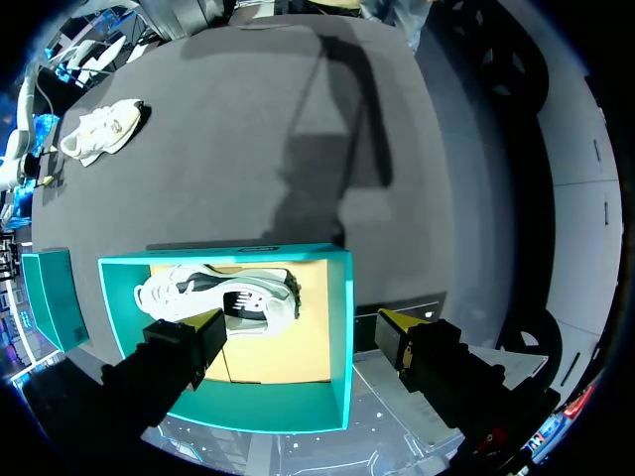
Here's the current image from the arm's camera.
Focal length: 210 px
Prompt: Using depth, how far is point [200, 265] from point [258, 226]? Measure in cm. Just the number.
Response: 11.6

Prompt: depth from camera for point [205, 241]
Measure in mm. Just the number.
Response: 342

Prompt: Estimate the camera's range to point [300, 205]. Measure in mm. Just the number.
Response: 351

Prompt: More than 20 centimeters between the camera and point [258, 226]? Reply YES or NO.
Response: YES

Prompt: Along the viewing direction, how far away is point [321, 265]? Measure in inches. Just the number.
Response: 14.0

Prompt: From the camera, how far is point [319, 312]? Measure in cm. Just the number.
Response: 35.8

